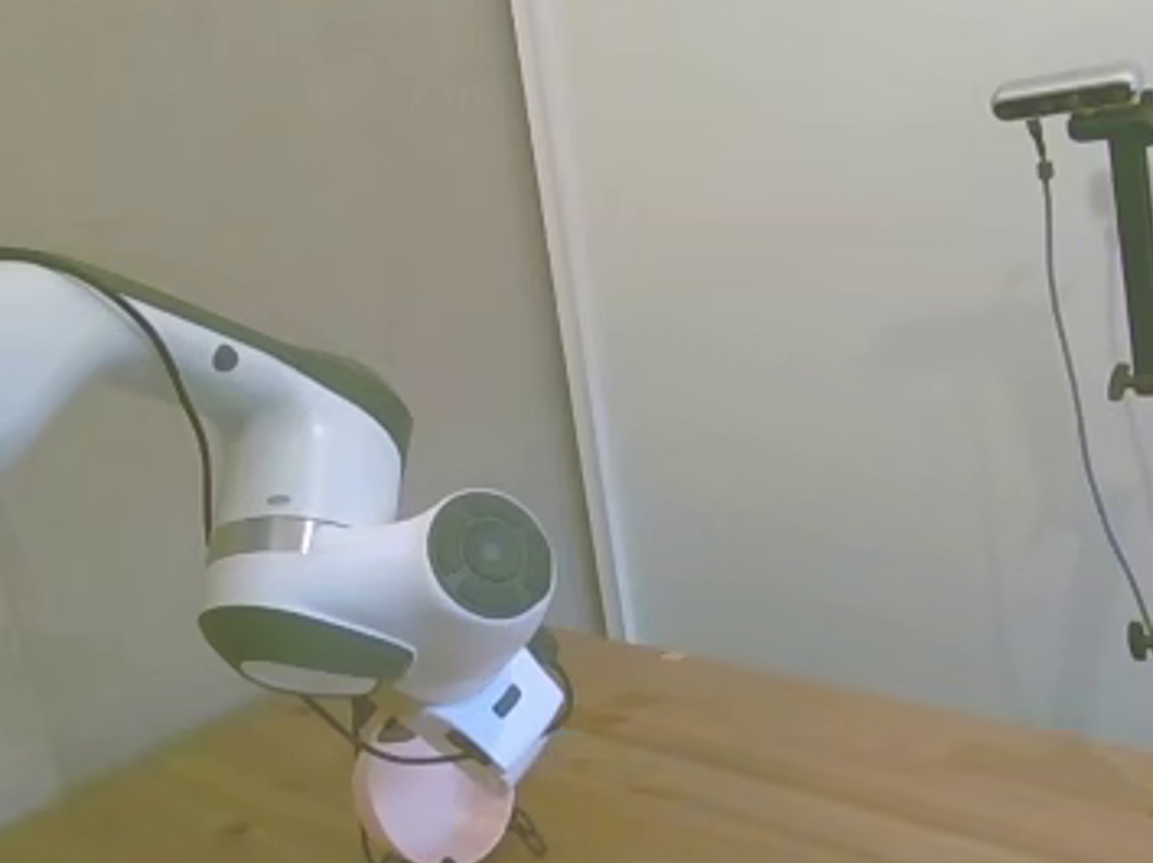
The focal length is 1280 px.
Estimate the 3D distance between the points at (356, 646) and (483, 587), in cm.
7.2
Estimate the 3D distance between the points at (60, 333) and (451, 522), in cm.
19.7
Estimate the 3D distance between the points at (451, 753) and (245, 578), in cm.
24.6
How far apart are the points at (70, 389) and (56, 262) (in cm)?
6.0
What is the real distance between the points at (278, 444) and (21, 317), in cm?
16.4
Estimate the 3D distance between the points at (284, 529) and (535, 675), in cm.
20.3
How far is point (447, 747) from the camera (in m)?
0.824
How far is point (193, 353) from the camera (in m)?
0.620
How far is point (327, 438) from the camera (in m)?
0.671
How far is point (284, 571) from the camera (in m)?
0.632
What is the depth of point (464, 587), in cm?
62.8
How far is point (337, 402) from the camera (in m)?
0.681
